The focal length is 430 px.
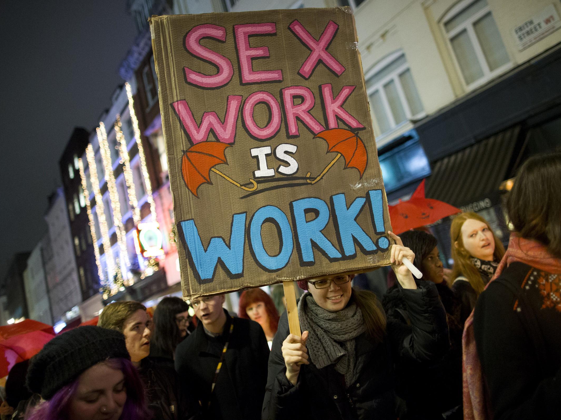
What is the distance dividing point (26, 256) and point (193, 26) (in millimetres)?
58812

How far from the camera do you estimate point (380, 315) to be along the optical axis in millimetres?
2636

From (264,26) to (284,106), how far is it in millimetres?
579

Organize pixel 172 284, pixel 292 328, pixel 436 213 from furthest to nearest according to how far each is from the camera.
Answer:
pixel 172 284, pixel 436 213, pixel 292 328

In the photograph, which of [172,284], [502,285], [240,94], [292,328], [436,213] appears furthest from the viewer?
[172,284]

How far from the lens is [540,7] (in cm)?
816

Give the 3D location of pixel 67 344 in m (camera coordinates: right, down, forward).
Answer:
(-0.99, 0.63, 2.05)

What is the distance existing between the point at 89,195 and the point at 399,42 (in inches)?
1025

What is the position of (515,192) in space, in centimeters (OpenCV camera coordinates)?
(96, -7, 174)

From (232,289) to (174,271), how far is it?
18075mm

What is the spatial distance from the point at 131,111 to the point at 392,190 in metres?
15.2

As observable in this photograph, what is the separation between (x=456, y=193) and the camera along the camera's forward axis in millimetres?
9279

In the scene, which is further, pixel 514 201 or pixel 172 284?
pixel 172 284

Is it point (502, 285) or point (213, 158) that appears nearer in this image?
point (502, 285)

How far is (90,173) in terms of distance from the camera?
94.3 ft

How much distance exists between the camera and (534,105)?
8386 mm

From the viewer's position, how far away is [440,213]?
210 inches

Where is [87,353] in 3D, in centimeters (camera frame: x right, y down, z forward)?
(-90, 67, 204)

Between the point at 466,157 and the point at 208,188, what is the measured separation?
844cm

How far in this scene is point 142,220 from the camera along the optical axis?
2256 centimetres

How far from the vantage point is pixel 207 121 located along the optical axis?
2632 millimetres

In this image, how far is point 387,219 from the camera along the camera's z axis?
2.50 meters

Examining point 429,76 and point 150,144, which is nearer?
point 429,76
